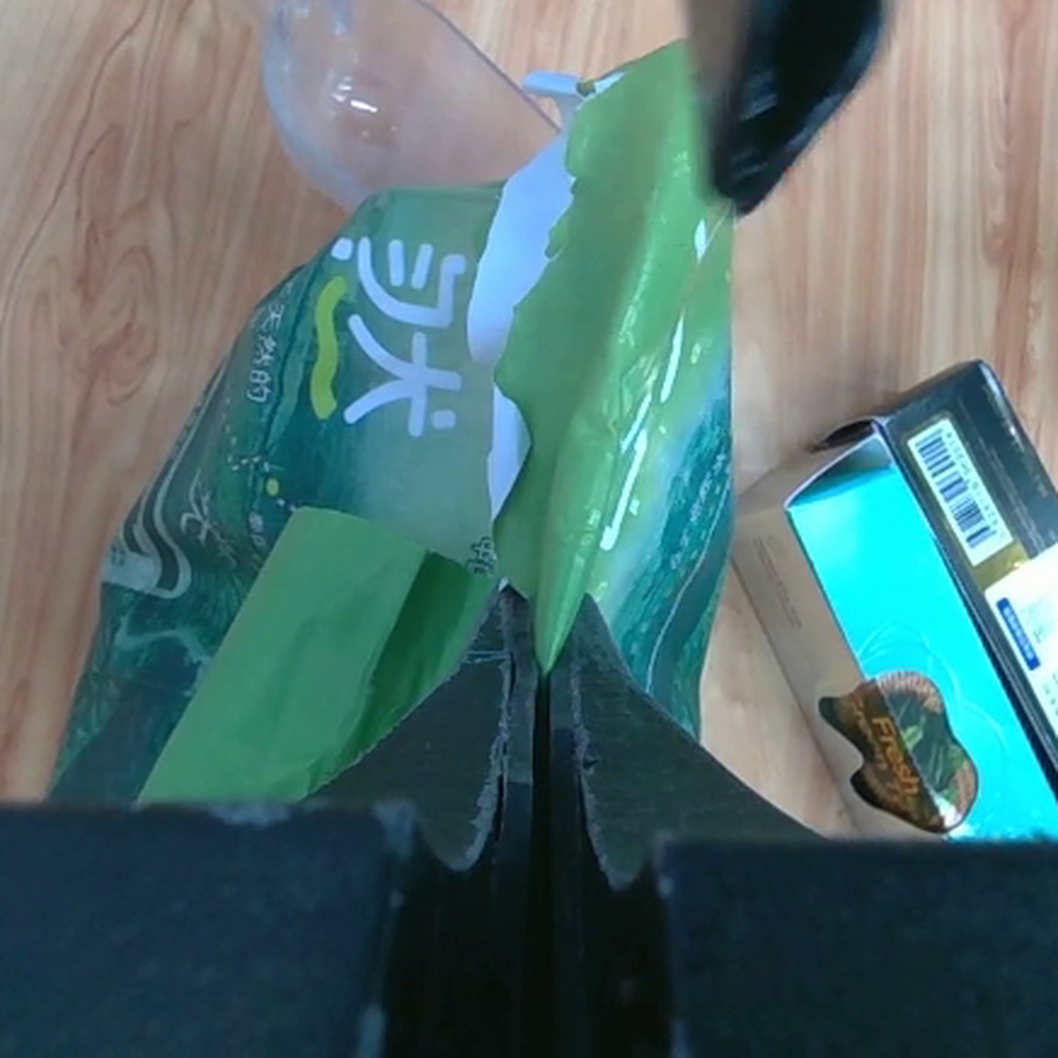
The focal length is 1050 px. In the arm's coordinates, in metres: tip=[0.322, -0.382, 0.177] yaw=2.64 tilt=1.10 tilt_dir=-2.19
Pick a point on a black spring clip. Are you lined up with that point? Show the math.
Black spring clip: pixel (780, 27)
Where the gripper would land if it went straight down: (411, 653)
Offset right in the picture ~ -0.001 m
Offset up in the picture ~ 0.038 m
Picture right, in the arm's axes = (cos(yaw), sin(yaw)) = (cos(2.64), sin(2.64)) = (-0.877, 0.481)
Picture up, in the arm's axes = (-sin(yaw), cos(yaw)) = (-0.481, -0.877)
Move = offset right * picture right + offset up * picture up = -0.001 * (-0.877, 0.481) + 0.038 * (-0.481, -0.877) = (-0.017, -0.034) m
New position = tip + move = (0.322, -0.382) + (-0.017, -0.034) = (0.305, -0.416) m
Length of the move = sqrt((-0.017)**2 + (-0.034)**2) = 0.038 m
Lined up (within 0.02 m)? 0.038 >= 0.02, so no
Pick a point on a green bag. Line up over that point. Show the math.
Green bag: pixel (357, 502)
Where the gripper would land if it went straight down: (411, 653)
Offset right in the picture ~ -0.025 m
Offset up in the picture ~ 0.018 m
Picture right, in the arm's axes = (cos(yaw), sin(yaw)) = (cos(2.64), sin(2.64)) = (-0.877, 0.481)
Picture up, in the arm's axes = (-sin(yaw), cos(yaw)) = (-0.481, -0.877)
Move = offset right * picture right + offset up * picture up = -0.025 * (-0.877, 0.481) + 0.018 * (-0.481, -0.877) = (0.013, -0.028) m
New position = tip + move = (0.322, -0.382) + (0.013, -0.028) = (0.335, -0.410) m
Length of the move = sqrt(0.013**2 + (-0.028)**2) = 0.031 m
Already lined up (within 0.02 m)? 0.031 >= 0.02, so no
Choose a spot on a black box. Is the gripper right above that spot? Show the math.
Black box: pixel (959, 647)
Where the gripper would land if it went straight down: (411, 653)
Offset right in the picture ~ 0.154 m
Offset up in the picture ~ 0.004 m
Picture right, in the arm's axes = (cos(yaw), sin(yaw)) = (cos(2.64), sin(2.64)) = (-0.877, 0.481)
Picture up, in the arm's axes = (-sin(yaw), cos(yaw)) = (-0.481, -0.877)
Move = offset right * picture right + offset up * picture up = 0.154 * (-0.877, 0.481) + 0.004 * (-0.481, -0.877) = (-0.137, 0.071) m
New position = tip + move = (0.322, -0.382) + (-0.137, 0.071) = (0.185, -0.311) m
Length of the move = sqrt((-0.137)**2 + 0.071**2) = 0.154 m
Lined up (within 0.02 m)? 0.154 >= 0.02, so no
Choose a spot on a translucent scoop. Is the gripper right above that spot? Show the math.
Translucent scoop: pixel (366, 78)
Where the gripper would land if it went straight down: (411, 653)
Offset right in the picture ~ -0.024 m
Offset up in the picture ~ 0.166 m
Picture right, in the arm's axes = (cos(yaw), sin(yaw)) = (cos(2.64), sin(2.64)) = (-0.877, 0.481)
Picture up, in the arm's axes = (-sin(yaw), cos(yaw)) = (-0.481, -0.877)
Move = offset right * picture right + offset up * picture up = -0.024 * (-0.877, 0.481) + 0.166 * (-0.481, -0.877) = (-0.059, -0.157) m
New position = tip + move = (0.322, -0.382) + (-0.059, -0.157) = (0.263, -0.539) m
Length of the move = sqrt((-0.059)**2 + (-0.157)**2) = 0.168 m
Lined up (within 0.02 m)? 0.168 >= 0.02, so no
